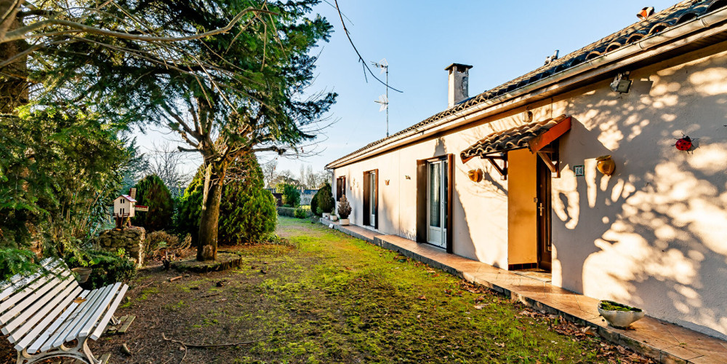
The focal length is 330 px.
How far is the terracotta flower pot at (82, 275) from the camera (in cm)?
476.6
